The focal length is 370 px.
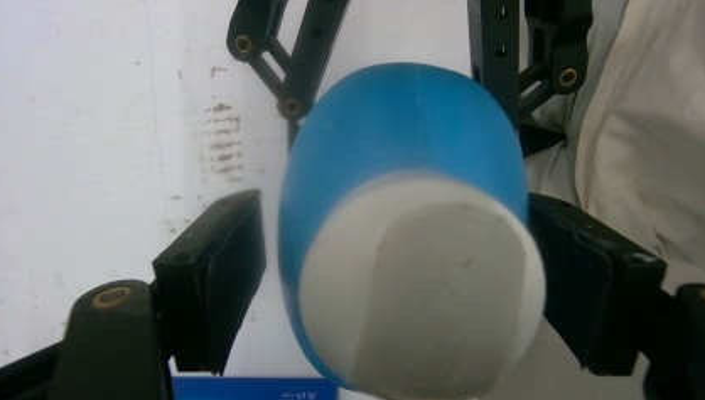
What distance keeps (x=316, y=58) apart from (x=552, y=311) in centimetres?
9.7

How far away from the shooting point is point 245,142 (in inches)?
13.27

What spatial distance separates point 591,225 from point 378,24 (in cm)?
28.8

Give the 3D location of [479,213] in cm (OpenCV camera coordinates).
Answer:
(2.6, 0.3, 7.4)

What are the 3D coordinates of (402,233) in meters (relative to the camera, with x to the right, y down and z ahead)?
(0.010, 0.007, 0.071)

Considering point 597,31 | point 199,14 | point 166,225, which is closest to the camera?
point 199,14

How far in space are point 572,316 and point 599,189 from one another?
1.365ft

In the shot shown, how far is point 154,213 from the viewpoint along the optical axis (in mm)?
345

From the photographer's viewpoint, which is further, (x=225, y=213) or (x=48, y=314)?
(x=48, y=314)

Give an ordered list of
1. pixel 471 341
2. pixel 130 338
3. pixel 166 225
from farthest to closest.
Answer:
1. pixel 166 225
2. pixel 471 341
3. pixel 130 338

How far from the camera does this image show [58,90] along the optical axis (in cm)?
33.2

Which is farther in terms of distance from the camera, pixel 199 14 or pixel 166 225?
pixel 166 225

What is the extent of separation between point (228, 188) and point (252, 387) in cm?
19.1

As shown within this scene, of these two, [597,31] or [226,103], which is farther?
[597,31]

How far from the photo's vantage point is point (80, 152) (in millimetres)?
339

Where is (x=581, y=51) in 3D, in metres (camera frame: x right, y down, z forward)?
(0.065, -0.043, 0.104)

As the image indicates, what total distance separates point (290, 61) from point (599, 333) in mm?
107

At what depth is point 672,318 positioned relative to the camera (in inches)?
2.78

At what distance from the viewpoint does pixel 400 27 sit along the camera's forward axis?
12.80 inches

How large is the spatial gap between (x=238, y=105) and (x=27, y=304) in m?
0.287

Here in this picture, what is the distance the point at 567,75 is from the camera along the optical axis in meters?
0.109

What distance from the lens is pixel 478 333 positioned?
0.080 meters

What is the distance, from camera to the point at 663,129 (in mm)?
369
